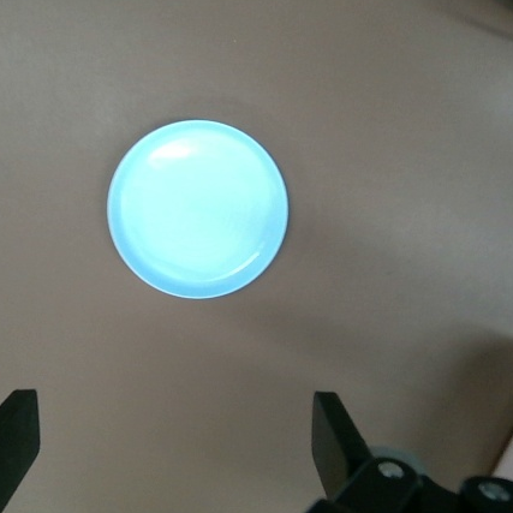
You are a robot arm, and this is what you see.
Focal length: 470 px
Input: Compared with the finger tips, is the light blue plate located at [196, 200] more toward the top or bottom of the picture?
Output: The light blue plate located at [196, 200] is nearer the top of the picture than the finger tips.
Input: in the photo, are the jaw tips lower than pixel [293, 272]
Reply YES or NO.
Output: YES.
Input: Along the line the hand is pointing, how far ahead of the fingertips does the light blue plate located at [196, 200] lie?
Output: Looks like 34.0 centimetres.
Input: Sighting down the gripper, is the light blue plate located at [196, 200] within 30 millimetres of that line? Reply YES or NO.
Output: NO
